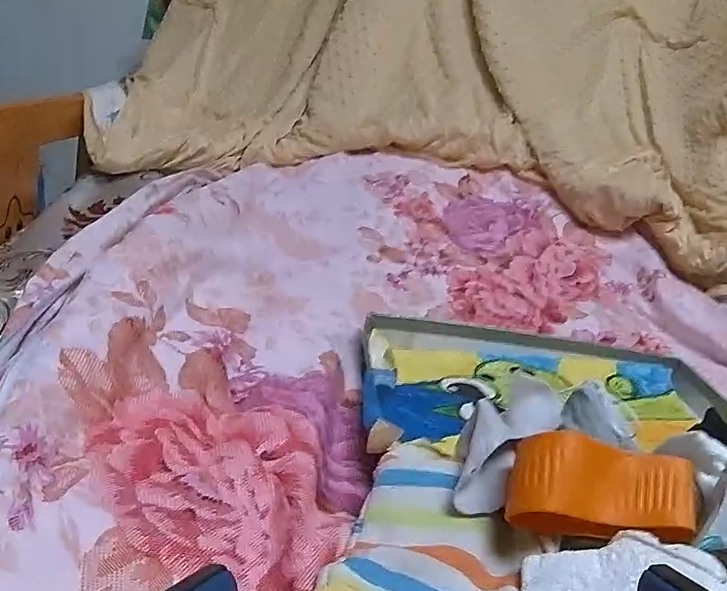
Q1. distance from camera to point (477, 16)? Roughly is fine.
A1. 103 centimetres

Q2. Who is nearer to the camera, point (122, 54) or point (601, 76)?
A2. Point (601, 76)

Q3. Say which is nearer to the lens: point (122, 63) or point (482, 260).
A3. Point (482, 260)

